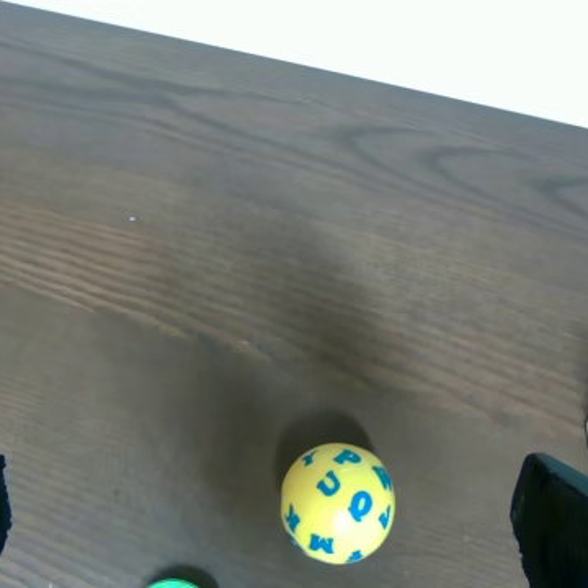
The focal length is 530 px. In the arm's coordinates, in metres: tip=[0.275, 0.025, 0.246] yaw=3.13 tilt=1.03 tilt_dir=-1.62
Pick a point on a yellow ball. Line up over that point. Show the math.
Yellow ball: pixel (338, 490)
Where the gripper would land: below the picture
Gap right in the picture ≈ 0.061 m
Gap up in the picture ≈ 0.043 m
Picture right, in the arm's axes = (cos(yaw), sin(yaw)) = (cos(3.13), sin(3.13)) = (-1.000, 0.012)
Picture up, in the arm's axes = (-sin(yaw), cos(yaw)) = (-0.012, -1.000)
Move = gap right × picture right + gap up × picture up = 0.061 × (-1.000, 0.012) + 0.043 × (-0.012, -1.000) = (-0.062, -0.042) m
Target = tip + move = (0.275, 0.025) + (-0.062, -0.042) = (0.213, -0.017) m
Length of the move = √((-0.062)² + (-0.042)²) = 0.075 m
Lined up before moving (within 0.02 m)? 0.075 ≥ 0.02, so no
